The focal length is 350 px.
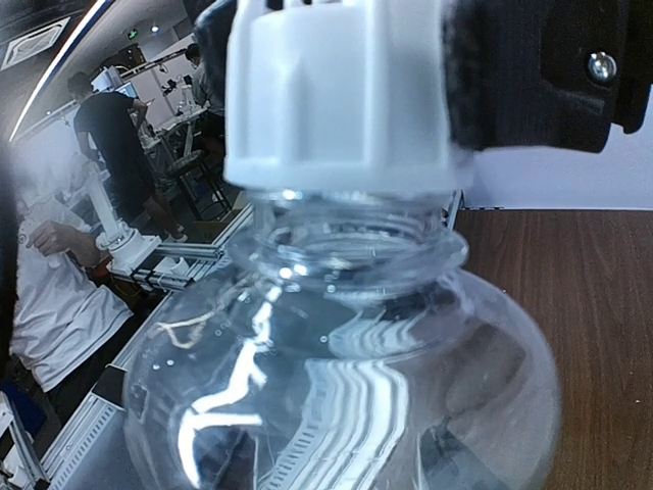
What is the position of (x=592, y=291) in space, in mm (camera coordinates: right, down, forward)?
(363, 67, 385)

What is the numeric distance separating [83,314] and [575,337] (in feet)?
3.484

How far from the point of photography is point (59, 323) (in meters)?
0.712

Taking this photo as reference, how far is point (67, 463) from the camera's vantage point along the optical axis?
41.1cm

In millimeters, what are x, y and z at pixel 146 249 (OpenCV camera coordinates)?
(-515, 18, 872)

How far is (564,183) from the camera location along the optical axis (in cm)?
54.1

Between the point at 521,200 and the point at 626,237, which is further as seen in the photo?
the point at 521,200

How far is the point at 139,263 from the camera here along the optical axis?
83.9 cm

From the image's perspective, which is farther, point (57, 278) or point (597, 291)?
point (57, 278)

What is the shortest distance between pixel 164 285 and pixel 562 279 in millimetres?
799

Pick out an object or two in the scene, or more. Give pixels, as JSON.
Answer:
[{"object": "white cap", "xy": [337, 92]}]

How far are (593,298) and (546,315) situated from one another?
7.8 centimetres

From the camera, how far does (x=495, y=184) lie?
616mm

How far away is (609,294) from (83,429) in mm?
905

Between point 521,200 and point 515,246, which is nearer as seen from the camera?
point 515,246

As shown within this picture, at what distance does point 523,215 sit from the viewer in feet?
1.817

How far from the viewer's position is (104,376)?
22.00 inches

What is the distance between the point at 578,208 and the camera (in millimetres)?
553
